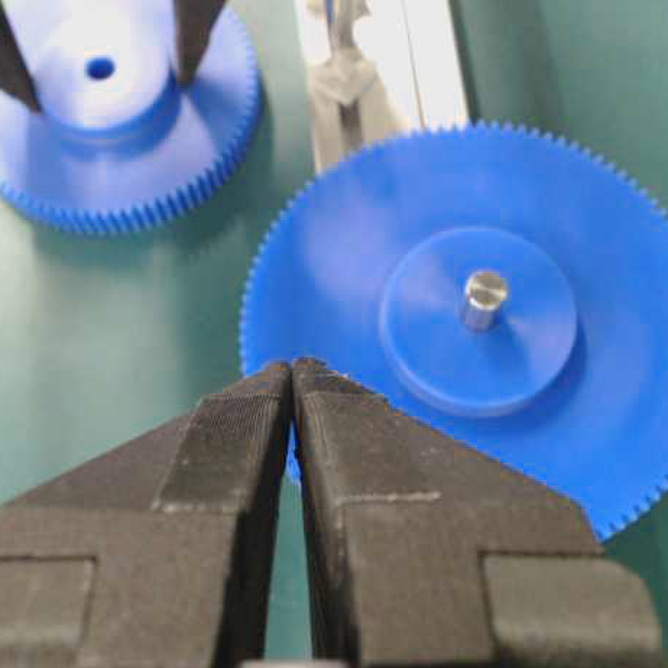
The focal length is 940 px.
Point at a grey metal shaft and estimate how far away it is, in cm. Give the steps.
Position in the image: (486, 288)
Endpoints: (465, 290), (497, 308)
Size in the image = sqrt((497 - 465)**2 + (308 - 290)**2) = 37 px
True size ~ 1.1 cm
Distance from the camera = focal length * true size / size in the image = 940 * 1.1 / 37 = 27.9 cm
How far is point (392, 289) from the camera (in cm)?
28.9
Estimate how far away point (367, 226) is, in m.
0.305
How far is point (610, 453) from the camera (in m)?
0.278
